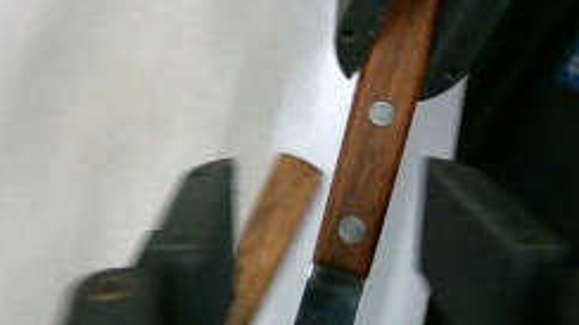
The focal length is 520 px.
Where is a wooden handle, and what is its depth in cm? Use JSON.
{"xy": [392, 74], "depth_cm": 10.4}
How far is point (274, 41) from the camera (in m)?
0.188
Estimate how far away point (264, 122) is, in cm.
18.1
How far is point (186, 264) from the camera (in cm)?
7.3
